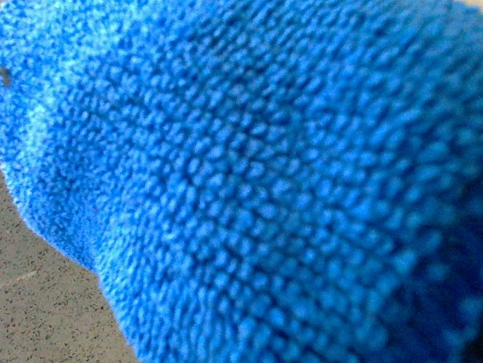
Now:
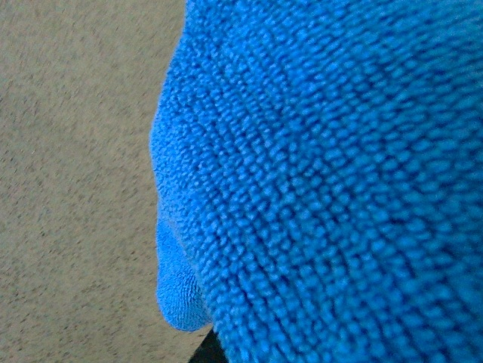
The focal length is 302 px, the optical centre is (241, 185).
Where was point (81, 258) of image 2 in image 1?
hidden
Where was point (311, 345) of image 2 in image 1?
on the gripper
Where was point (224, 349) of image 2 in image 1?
on the gripper
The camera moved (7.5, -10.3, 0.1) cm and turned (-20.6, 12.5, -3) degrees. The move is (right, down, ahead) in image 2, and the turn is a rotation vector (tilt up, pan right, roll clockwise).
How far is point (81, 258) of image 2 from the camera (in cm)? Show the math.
Same point in image 1: hidden, so can't triangulate
Depth by eye ≈ 28.0 cm
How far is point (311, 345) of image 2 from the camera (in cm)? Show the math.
Same point in image 1: it moves with the camera, so can't triangulate
Depth by eye ≈ 5.2 cm
